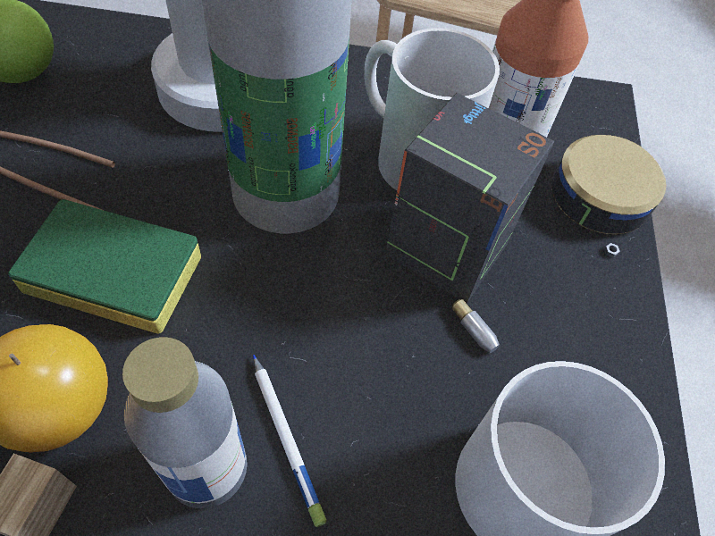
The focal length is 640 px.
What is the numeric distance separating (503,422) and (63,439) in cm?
27.5

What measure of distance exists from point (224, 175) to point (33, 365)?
0.229 meters

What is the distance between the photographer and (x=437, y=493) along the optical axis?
15.83 inches

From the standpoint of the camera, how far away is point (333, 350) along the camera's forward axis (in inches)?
17.75

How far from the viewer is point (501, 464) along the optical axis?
319mm

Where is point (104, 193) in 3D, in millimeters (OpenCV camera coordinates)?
(-204, -60, 512)

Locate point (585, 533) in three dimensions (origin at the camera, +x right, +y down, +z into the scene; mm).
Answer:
(109, 127, 304)

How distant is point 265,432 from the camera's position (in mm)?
416

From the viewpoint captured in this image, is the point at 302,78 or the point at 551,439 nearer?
the point at 302,78

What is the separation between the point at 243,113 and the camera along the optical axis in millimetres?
403

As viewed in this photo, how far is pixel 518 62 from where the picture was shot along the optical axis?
470mm

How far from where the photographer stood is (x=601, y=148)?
0.527m

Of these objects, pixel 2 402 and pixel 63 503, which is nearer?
pixel 2 402

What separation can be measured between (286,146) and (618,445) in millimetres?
275

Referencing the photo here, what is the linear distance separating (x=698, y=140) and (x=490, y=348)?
179.1 cm

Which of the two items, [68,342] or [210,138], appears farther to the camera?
[210,138]

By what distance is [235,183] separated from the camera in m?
0.479
